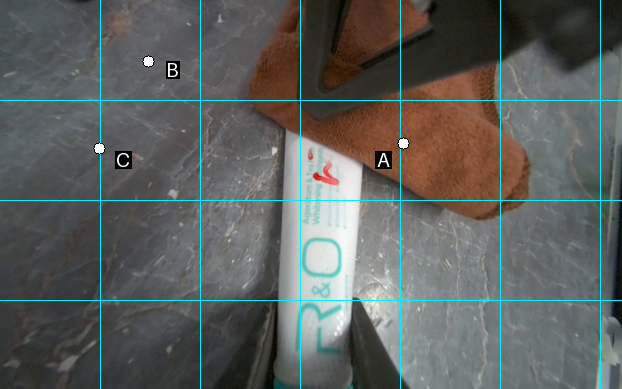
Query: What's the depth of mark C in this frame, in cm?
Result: I'd say 10.1 centimeters.
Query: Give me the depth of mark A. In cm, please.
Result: Somewhere near 10.5 centimeters.
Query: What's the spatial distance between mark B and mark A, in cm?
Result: They're about 14.0 centimeters apart.
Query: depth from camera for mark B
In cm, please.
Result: That's 12.0 centimeters.
